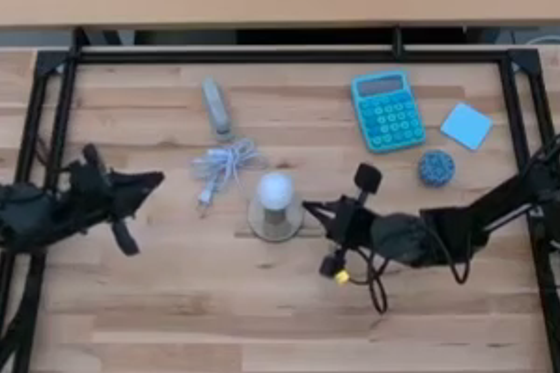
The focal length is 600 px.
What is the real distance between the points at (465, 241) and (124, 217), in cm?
48.7
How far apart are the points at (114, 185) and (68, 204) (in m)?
0.07
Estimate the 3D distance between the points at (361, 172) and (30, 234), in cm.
48.1
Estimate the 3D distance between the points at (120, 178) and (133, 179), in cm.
1.9
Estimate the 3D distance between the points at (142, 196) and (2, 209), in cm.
19.7
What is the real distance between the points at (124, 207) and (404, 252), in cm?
39.7
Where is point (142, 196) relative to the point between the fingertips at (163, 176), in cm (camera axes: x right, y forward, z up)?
-3.0, -0.7, -3.0
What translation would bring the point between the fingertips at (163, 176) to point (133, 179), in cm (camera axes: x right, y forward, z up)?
-4.1, -1.6, -0.5
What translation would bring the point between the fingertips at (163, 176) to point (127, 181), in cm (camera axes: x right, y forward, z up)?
-4.9, -2.0, -0.7
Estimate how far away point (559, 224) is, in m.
0.89
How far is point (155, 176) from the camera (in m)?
0.89
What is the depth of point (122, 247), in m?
0.82
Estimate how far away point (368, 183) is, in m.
0.91
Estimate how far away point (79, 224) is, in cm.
85.2
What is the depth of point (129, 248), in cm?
83.1
